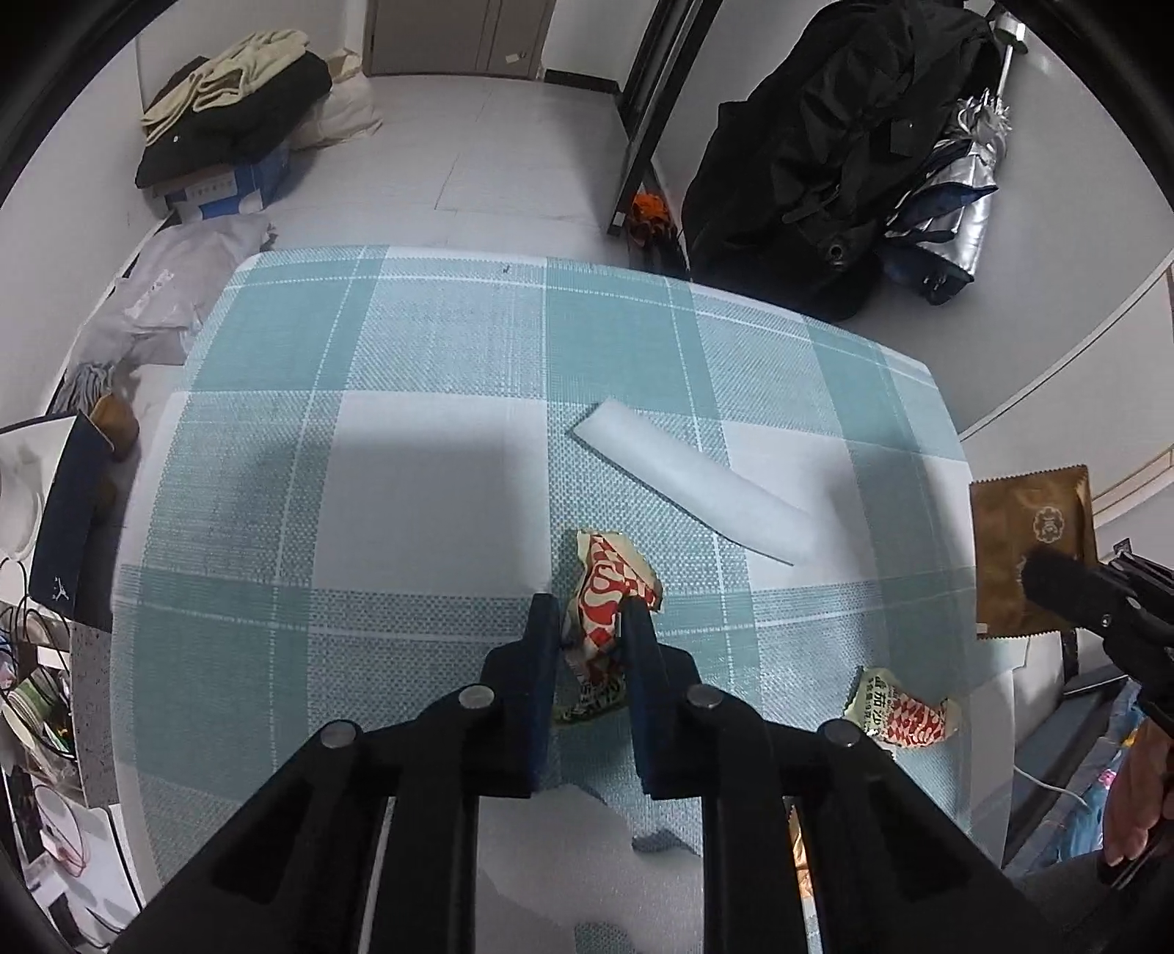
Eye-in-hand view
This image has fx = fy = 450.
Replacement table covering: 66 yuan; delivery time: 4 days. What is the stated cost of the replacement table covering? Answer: 66 yuan.
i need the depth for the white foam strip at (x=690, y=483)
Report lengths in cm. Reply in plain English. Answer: The distance from the camera to the white foam strip at (x=690, y=483) comes out to 15.4 cm.
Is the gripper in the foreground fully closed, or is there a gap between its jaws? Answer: There is a gap between its jaws.
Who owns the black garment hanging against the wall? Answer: The photo cannot tell.
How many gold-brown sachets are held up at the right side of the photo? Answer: There is one gold-brown sachet held up at the right side.
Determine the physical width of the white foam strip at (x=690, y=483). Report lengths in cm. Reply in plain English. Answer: Side to side, the width of the white foam strip at (x=690, y=483) is about 2.2 cm.
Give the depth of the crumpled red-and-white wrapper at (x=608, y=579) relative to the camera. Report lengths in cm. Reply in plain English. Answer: The crumpled red-and-white wrapper at (x=608, y=579) lies at roughly 11.6 cm from the camera.
